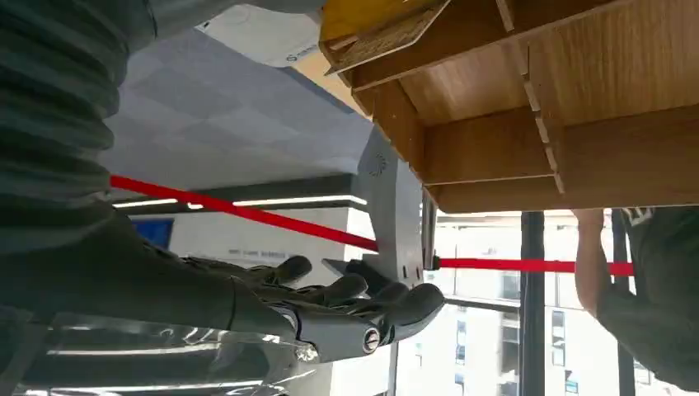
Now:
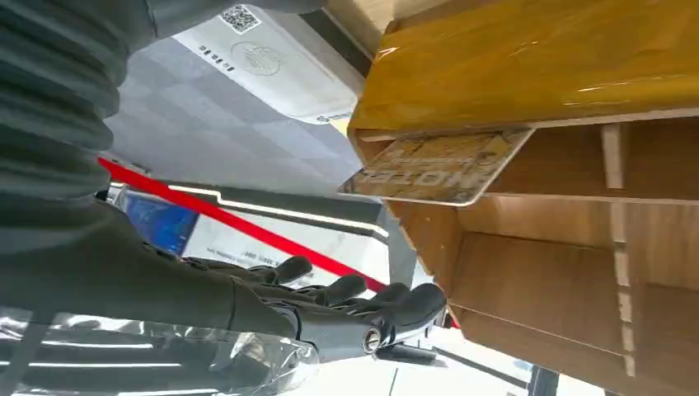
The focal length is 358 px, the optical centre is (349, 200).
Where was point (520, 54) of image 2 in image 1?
out of view
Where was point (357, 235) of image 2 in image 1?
[334, 208]
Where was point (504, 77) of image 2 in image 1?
out of view
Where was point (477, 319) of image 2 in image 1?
[450, 195]
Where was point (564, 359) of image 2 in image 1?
[517, 200]
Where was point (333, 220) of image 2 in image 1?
[308, 199]
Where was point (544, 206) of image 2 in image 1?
[479, 83]
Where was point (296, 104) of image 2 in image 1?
[267, 47]
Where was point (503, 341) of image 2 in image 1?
[472, 204]
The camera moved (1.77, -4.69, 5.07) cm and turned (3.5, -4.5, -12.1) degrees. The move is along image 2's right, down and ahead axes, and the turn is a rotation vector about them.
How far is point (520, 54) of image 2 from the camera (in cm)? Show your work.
Match in image 1: out of view, so can't triangulate
Estimated depth ≈ 12.1 cm
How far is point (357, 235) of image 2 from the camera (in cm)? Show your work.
Match in image 1: (334, 208)
Lens distortion: small
With the camera's turn undone = (334, 208) rotated by (-3.5, 4.5, 12.1) degrees = (358, 229)
Shift in y = 229 − 235 = -6 px, too small to triangulate
Estimated depth ≈ 338.6 cm
